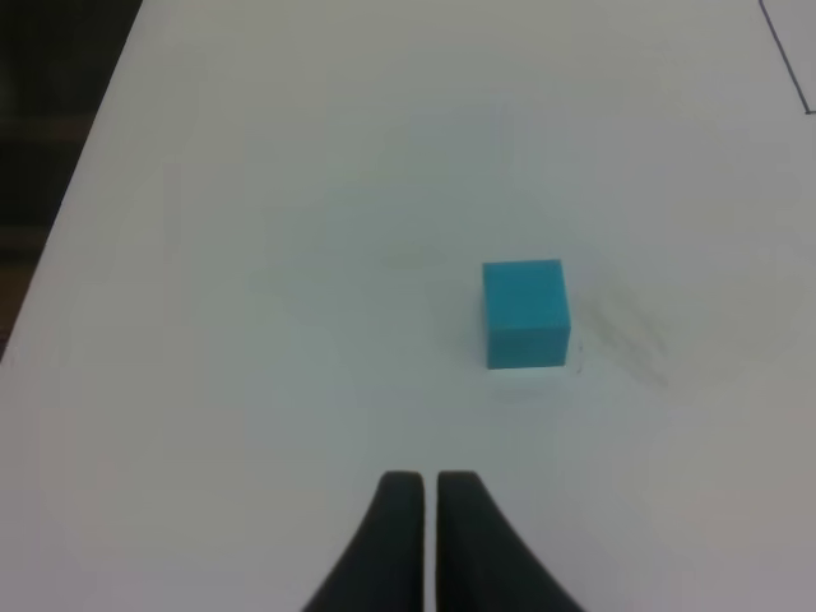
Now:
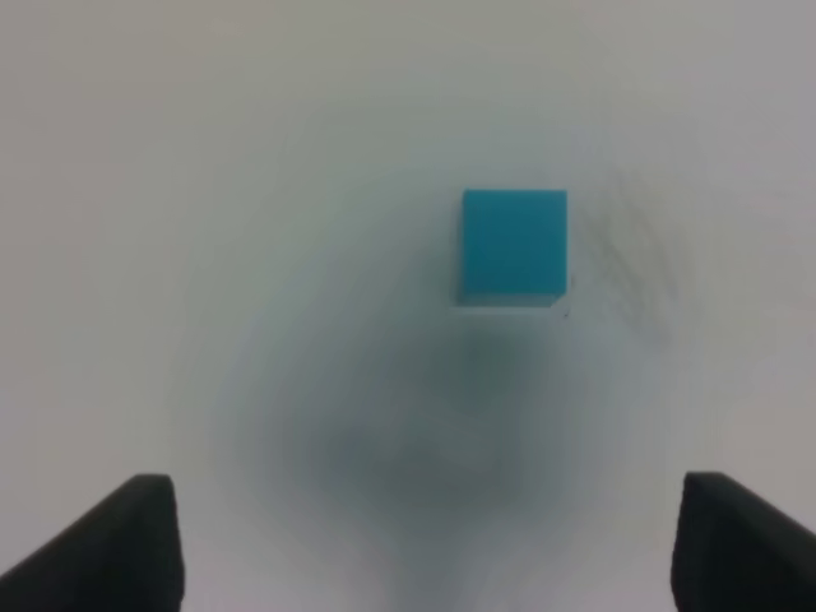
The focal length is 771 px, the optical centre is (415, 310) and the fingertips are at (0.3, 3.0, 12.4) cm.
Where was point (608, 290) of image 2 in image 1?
[611, 352]
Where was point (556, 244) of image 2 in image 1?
[559, 292]
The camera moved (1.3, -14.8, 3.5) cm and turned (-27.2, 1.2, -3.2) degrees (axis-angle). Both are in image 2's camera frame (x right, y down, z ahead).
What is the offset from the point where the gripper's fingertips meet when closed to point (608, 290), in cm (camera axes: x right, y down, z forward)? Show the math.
Same point in image 1: (611, 352)
Lens distortion: small
Corrected for the turn = (611, 352) rotated by (27.2, -1.2, 3.2) degrees = (618, -21)
Parallax in y = -21 − 290 = -311 px
Pixels from centre = -21 − 310 = -331 px
Depth = (focal length × move down − pixels from centre × move ahead) / parallax = (771 × (-14.8) − (-331) × 3.5) / (-311) = (-11410.8 − (-1158.5)) / (-311) = -10252.3 / (-311) = 33.0 cm
Right of the camera = (x − centre x) × depth / focal length = (608 − 415) × 33.0 / 771 = 8.3 cm
Down from the camera = (y − centre y) × depth / focal length = (290 − 310) × 33.0 / 771 = -0.9 cm
From the fingertips = (right, down, depth) − fingertips = (8.3, -0.9, 33.0) − (0.3, 3.0, 12.4) = (8.0, -3.9, 20.6) cm
Between the fingers? no
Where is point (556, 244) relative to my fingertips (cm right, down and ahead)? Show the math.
Same point in image 1: (559, 292)
Lens distortion: small
Corrected for the turn = (559, 292) rotated by (27.2, -1.2, 3.2) degrees = (572, -99)
Parallax in y = -99 − 244 = -343 px
Pixels from centre = -99 − 310 = -409 px
Depth = (focal length × move down − pixels from centre × move ahead) / parallax = (771 × (-14.8) − (-409) × 3.5) / (-343) = (-11410.8 − (-1431.5)) / (-343) = -9979.3 / (-343) = 29.1 cm
Right of the camera = (x − centre x) × depth / focal length = (556 − 415) × 29.1 / 771 = 5.3 cm
Down from the camera = (y − centre y) × depth / focal length = (244 − 310) × 29.1 / 771 = -2.5 cm
From the fingertips = (right, down, depth) − fingertips = (5.3, -2.5, 29.1) − (0.3, 3.0, 12.4) = (5.0, -5.5, 16.7) cm
Between the fingers? no
